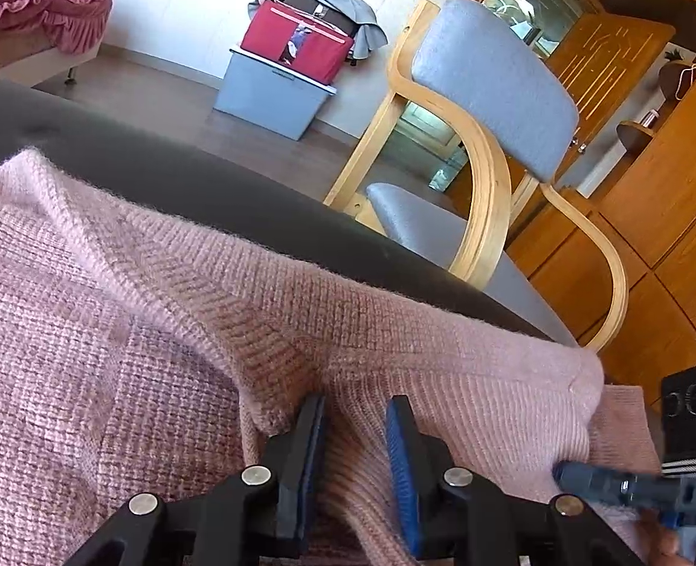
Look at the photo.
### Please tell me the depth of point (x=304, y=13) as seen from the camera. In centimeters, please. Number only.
136.1

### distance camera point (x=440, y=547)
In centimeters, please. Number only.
5.5

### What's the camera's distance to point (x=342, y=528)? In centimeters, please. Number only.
8.1

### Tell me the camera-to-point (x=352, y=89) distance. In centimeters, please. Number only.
196.2

